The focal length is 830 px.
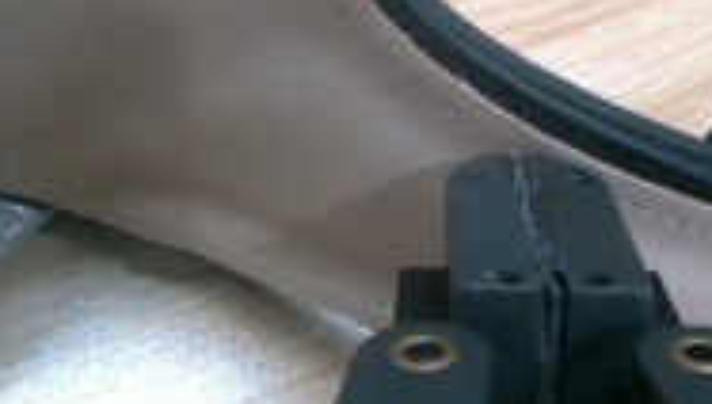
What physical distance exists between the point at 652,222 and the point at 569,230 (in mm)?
26

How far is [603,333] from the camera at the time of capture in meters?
0.080

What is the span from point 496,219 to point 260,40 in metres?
0.039

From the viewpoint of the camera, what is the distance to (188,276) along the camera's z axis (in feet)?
0.467

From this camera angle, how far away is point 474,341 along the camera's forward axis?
0.076 metres

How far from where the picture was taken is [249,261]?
0.435 feet

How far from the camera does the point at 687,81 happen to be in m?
0.201

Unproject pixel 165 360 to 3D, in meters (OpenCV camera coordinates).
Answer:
(-0.029, 0.025, 0.134)

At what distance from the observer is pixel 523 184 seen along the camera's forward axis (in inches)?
4.01

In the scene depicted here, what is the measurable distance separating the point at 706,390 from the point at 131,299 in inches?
3.79

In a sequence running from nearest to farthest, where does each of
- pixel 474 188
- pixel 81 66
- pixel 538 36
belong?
pixel 474 188
pixel 81 66
pixel 538 36

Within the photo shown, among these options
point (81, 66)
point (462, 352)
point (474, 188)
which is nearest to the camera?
point (462, 352)

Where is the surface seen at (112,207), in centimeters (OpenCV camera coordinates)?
(-3.8, 0.1, 13.6)

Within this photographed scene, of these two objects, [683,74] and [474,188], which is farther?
[683,74]

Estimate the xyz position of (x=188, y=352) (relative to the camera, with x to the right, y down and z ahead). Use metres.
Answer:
(-0.026, 0.024, 0.135)

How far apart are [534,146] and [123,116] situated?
6.0cm

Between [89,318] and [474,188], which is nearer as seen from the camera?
[474,188]

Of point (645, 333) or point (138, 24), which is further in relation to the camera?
point (138, 24)

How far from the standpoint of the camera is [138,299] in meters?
0.138

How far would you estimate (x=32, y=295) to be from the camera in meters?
0.135

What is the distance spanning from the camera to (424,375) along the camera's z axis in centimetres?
7.2

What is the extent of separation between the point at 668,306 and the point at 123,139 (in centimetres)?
8.3
